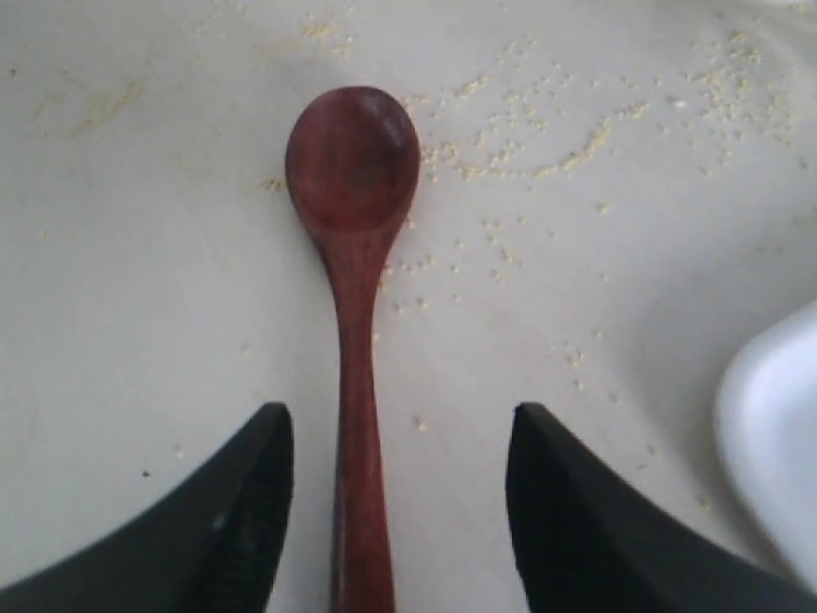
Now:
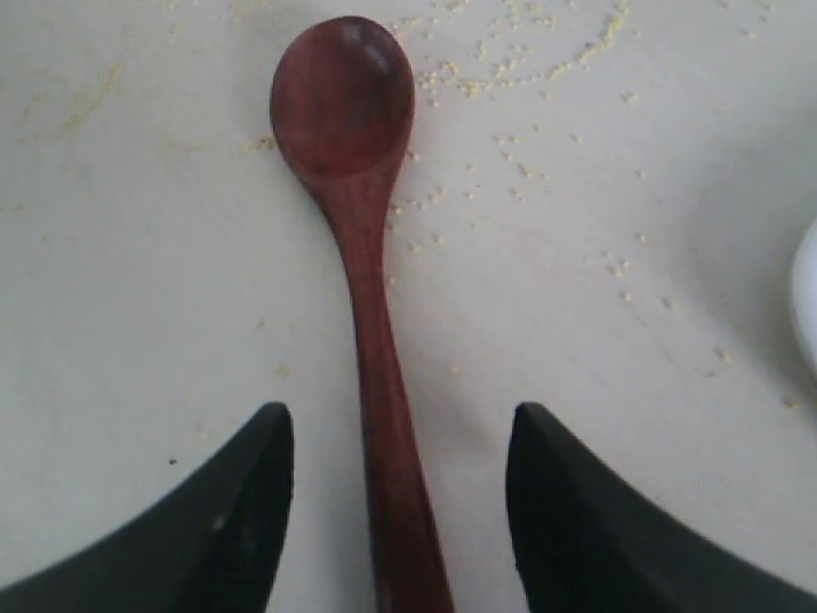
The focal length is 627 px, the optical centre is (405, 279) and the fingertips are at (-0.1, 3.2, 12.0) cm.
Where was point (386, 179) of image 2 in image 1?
[384, 241]
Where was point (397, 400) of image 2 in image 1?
[372, 446]
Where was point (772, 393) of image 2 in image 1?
[690, 491]
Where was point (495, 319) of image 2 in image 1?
[464, 386]
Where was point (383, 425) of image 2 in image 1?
[357, 468]
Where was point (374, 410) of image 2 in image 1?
[350, 453]
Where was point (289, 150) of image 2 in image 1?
[299, 197]
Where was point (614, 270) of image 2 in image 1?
[572, 359]
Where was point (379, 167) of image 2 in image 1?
[380, 229]
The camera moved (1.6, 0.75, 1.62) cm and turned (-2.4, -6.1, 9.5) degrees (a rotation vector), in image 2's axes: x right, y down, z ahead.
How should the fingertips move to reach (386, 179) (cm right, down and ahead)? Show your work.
Match in image 1: (384, 241)
Lens distortion: small
With the camera's turn undone = (384, 241) rotated by (2.4, 6.1, -9.5) degrees = (442, 213)
Disparity in x = 442 - 386 = 56 px
Pixels from centre = 442 - 405 = 37 px
Depth = (focal length * move right - pixels from centre * move ahead) / disparity = (627 * 1.6 - 37 * 1.62) / 56 = (1003.2 - 59.94) / 56 = 943.26 / 56 = 16.8 cm
Right of the camera = (x - centre x) * depth / focal length = (386 - 405) * 16.8 / 627 = -0.5 cm
Down from the camera = (y - centre y) * depth / focal length = (179 - 279) * 16.8 / 627 = -2.7 cm
From the fingertips = (right, down, depth) - fingertips = (-0.5, -2.7, 16.8) - (-0.1, 3.2, 12.0) = (-0.4, -5.9, 4.8) cm
Is that point where the fingertips would close? no
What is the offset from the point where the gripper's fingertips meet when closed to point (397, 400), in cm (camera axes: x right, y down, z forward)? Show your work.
Match in image 1: (372, 446)
Lens distortion: small
With the camera's turn undone = (372, 446) rotated by (2.4, 6.1, -9.5) degrees = (464, 416)
Disparity in x = 464 - 397 = 67 px
Pixels from centre = 464 - 405 = 59 px
Depth = (focal length * move right - pixels from centre * move ahead) / disparity = (627 * 1.6 - 59 * 1.62) / 67 = (1003.2 - 95.58) / 67 = 907.62 / 67 = 13.5 cm
Right of the camera = (x - centre x) * depth / focal length = (397 - 405) * 13.5 / 627 = -0.2 cm
Down from the camera = (y - centre y) * depth / focal length = (400 - 279) * 13.5 / 627 = 2.6 cm
From the fingertips = (right, down, depth) - fingertips = (-0.2, 2.6, 13.5) - (-0.1, 3.2, 12.0) = (-0.1, -0.6, 1.5) cm
Is that point where the fingertips would close? no
